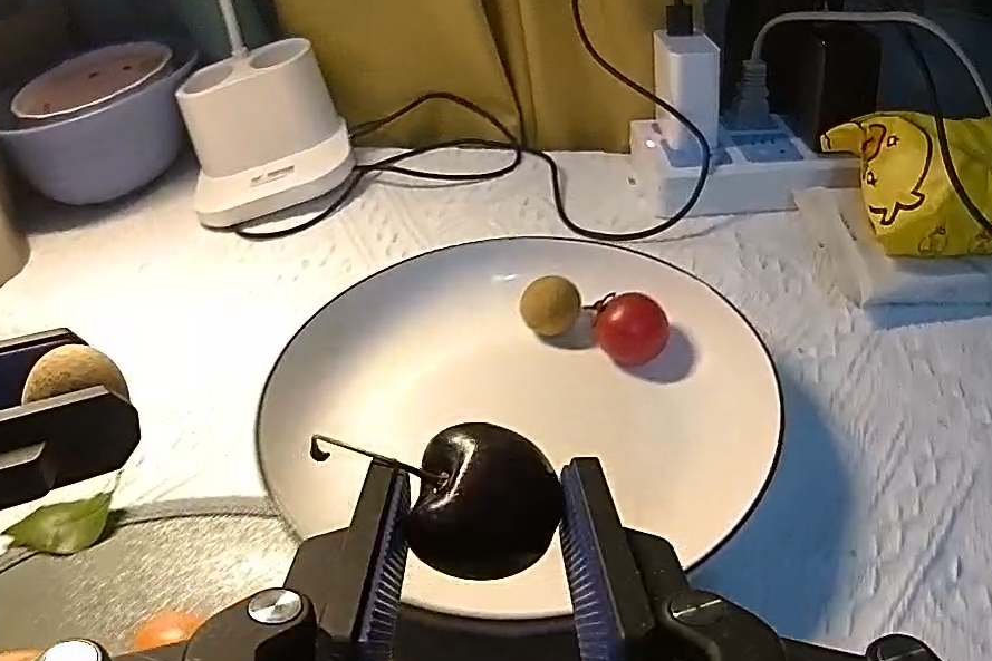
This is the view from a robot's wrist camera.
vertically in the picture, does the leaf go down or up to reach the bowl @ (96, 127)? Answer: up
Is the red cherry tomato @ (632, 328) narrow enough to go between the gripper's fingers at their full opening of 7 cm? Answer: yep
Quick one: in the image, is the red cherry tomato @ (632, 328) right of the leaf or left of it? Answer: right
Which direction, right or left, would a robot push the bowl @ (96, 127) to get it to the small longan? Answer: right
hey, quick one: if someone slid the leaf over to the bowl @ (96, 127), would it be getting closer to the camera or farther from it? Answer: farther
